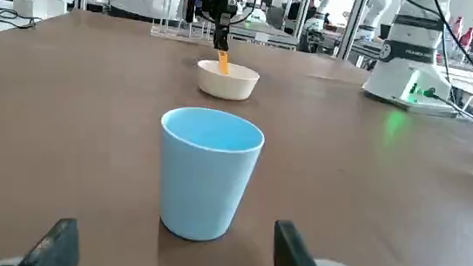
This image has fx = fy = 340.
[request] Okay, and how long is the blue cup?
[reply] roughly 4.0 in
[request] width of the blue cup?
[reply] roughly 2.6 in
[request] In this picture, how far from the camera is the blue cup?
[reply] roughly 9.3 in
